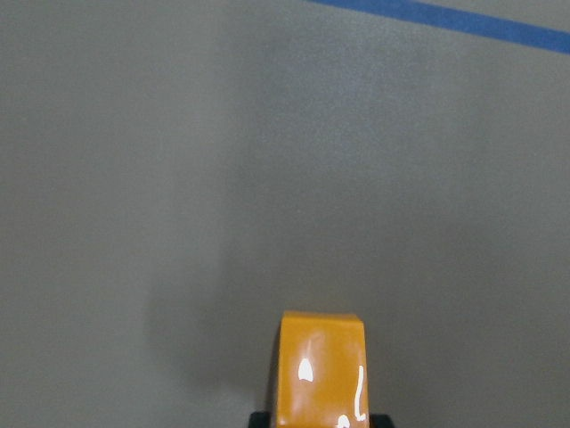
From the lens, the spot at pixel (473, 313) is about 6.8 inches away.
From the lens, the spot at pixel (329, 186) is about 7.1 inches away.
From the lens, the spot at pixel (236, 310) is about 6.9 inches away.
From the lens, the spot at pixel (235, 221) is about 7.1 inches away.
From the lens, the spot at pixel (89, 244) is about 7.1 inches away.
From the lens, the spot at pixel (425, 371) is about 6.8 inches away.
